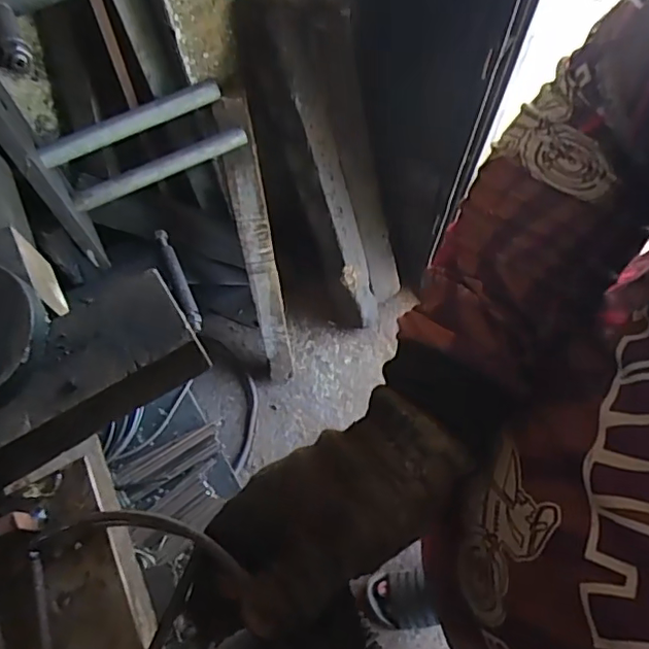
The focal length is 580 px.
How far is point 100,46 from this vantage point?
0.840 metres

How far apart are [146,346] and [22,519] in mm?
101

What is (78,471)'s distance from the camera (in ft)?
1.006

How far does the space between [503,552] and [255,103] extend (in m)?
0.807

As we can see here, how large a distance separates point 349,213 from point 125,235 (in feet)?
1.441

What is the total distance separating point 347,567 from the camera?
0.253 metres

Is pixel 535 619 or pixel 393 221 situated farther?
pixel 393 221

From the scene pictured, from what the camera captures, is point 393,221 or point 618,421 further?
point 393,221

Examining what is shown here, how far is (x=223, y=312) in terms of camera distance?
1.348 metres

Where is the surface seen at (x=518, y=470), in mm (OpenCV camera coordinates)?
(91, 69, 273)

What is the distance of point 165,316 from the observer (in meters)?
0.299

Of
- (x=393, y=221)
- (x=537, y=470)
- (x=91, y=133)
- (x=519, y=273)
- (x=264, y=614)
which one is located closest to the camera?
(x=264, y=614)

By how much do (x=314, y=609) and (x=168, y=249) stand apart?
83.7 centimetres

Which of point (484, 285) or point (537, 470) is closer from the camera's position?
point (537, 470)

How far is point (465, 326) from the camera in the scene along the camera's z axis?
290mm

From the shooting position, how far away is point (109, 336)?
29.3cm

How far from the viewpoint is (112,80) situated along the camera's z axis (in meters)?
0.895

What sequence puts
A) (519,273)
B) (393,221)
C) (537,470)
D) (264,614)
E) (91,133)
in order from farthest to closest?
(393,221), (91,133), (519,273), (537,470), (264,614)

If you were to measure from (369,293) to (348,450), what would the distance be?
102.4 cm

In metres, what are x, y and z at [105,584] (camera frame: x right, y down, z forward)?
(-0.108, 0.129, 0.285)

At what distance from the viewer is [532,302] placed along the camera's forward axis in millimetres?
288

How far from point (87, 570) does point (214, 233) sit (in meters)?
1.009

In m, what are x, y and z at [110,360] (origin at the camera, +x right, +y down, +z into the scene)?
(-0.107, 0.018, 0.289)
